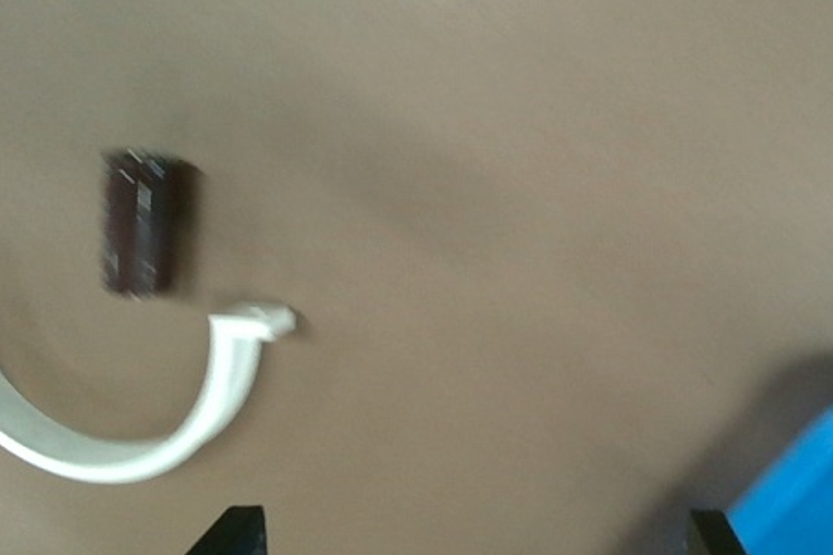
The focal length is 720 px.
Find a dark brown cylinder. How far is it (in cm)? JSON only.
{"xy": [142, 225], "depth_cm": 30.8}
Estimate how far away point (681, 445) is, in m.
0.323
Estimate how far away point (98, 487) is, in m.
0.371
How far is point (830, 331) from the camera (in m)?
0.302
